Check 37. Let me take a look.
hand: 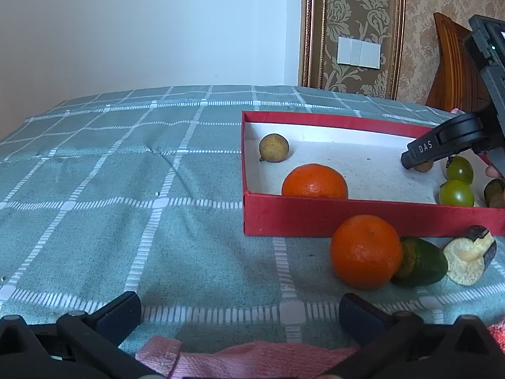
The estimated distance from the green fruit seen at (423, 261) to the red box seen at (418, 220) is 48 millimetres.
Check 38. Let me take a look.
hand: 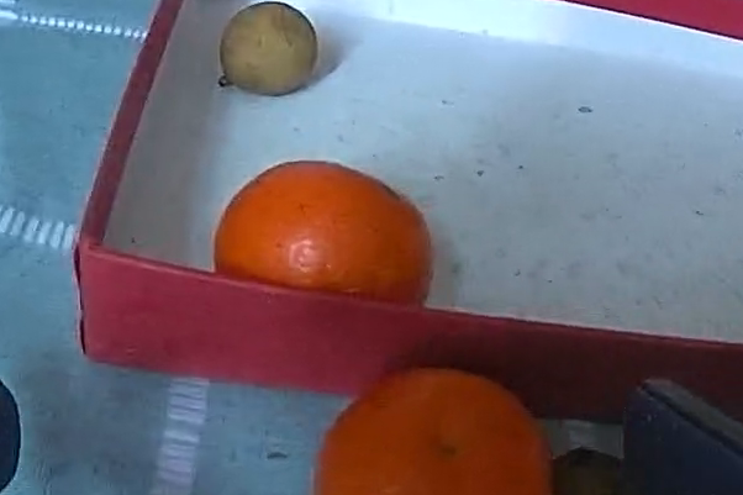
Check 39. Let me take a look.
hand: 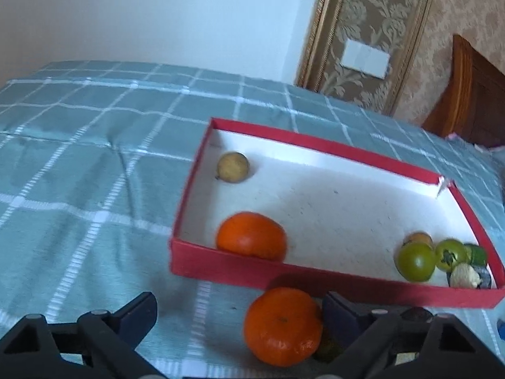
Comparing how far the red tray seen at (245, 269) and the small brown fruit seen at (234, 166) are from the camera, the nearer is the red tray.
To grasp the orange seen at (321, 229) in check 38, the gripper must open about 27 millimetres.
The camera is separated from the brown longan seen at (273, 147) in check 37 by 281 millimetres.
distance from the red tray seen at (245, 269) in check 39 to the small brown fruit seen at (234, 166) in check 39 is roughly 115 millimetres
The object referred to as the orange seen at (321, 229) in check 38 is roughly 43 millimetres long.
